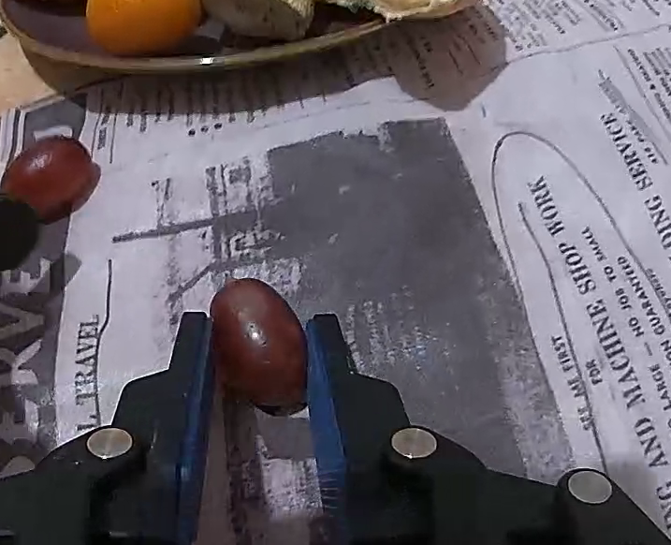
(1) How far away does the point at [395, 270] sit from the point where this was shot? Use a full sentence.
Solution: The z-distance from the camera to the point at [395, 270] is 14.0 cm.
(2) How far away does the point at [496, 80] sit from the point where this was shot? Use a full sentence.
Solution: The z-distance from the camera to the point at [496, 80] is 16.5 cm.
(3) How far away does the point at [223, 282] sit from the point where this was shot? Use a full sentence.
Solution: The z-distance from the camera to the point at [223, 282] is 13.9 cm.
(4) How far away does the point at [491, 159] sit from the point where this was shot? Use a full sentence.
Solution: The z-distance from the camera to the point at [491, 159] is 15.3 cm.
(5) How far away does the point at [371, 447] sit from the point where this was shot? Use a full sentence.
Solution: The z-distance from the camera to the point at [371, 447] is 8.5 cm.
(6) How far away does the point at [308, 83] sit from the point where this was shot? Use a full sentence.
Solution: The z-distance from the camera to the point at [308, 83] is 16.9 cm.
(7) How far is the point at [648, 69] from where the picture was taken? Use a full sentence.
Solution: The range from the camera to the point at [648, 69] is 16.1 cm.
(8) The point at [371, 447] from the point at [648, 69], distance? Use a full sentence.
Solution: The actual distance between the point at [371, 447] and the point at [648, 69] is close to 15.3 cm.
